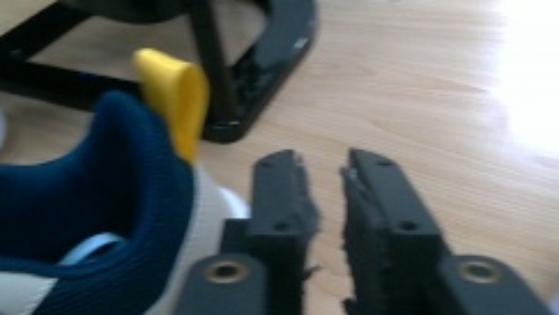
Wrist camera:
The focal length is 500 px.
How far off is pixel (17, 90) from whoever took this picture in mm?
roughly 382 mm
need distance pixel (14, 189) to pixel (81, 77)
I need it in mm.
roughly 207 mm
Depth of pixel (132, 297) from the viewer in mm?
roughly 157 mm
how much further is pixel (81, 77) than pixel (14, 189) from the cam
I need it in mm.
roughly 188 mm
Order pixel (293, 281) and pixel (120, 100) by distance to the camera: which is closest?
pixel (293, 281)
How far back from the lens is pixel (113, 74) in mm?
roughly 391 mm
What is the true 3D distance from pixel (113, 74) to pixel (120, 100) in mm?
roughly 238 mm
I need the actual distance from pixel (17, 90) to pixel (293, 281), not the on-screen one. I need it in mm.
roughly 373 mm
